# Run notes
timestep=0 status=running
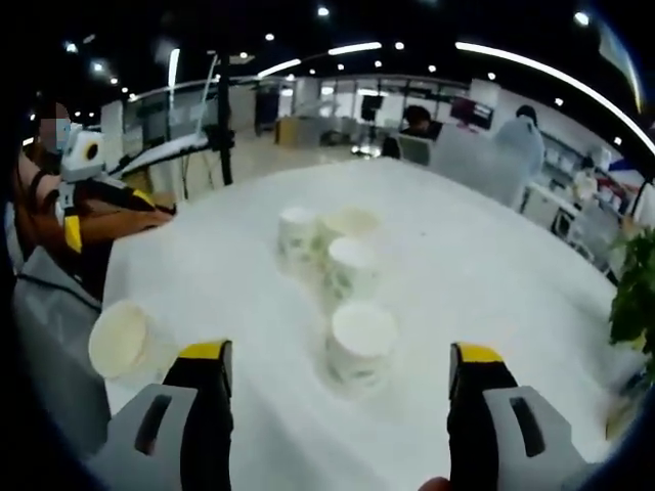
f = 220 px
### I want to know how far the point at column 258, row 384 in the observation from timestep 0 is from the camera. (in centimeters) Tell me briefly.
Around 17.1 cm.

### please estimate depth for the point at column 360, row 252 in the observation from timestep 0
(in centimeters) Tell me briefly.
About 22.1 cm from the camera.

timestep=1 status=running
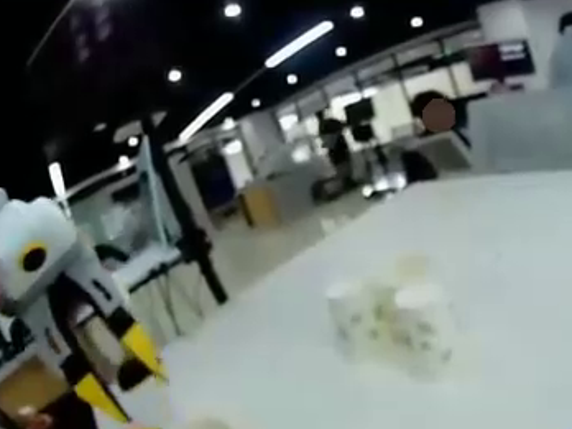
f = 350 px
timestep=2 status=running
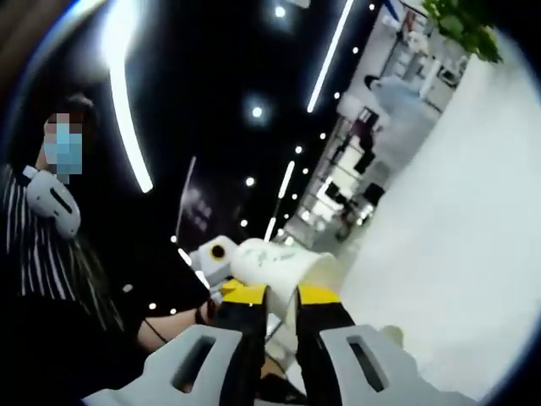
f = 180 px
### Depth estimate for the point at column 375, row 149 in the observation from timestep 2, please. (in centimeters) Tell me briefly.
It's about 106.1 cm away.

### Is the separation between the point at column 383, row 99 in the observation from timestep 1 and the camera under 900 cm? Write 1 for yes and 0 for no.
1

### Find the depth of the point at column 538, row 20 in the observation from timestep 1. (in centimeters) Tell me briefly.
Roughly 325.7 cm from the viewpoint.

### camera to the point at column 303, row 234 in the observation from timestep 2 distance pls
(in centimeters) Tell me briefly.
About 579.3 cm from the camera.

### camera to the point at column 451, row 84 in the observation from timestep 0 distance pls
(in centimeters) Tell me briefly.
About 341.9 cm.

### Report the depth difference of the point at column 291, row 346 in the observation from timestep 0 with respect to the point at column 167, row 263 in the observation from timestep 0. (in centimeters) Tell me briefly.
That's about -7.7 cm.

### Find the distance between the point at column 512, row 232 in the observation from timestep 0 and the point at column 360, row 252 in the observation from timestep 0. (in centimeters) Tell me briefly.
58.5 cm or so.

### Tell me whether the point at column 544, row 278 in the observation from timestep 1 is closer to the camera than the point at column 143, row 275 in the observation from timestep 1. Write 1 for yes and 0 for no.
1

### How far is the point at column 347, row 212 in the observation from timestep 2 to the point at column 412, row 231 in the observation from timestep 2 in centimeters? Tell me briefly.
That's roughly 502.8 cm.

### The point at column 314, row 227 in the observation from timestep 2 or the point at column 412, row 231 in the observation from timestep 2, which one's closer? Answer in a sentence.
That would be the point at column 412, row 231 in the observation from timestep 2.

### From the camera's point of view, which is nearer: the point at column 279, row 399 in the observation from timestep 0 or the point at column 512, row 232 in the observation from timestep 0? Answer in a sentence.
The point at column 279, row 399 in the observation from timestep 0 is nearer the lens.

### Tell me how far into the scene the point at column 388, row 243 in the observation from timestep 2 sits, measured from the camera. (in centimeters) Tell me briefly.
I'd say 56.6 cm.

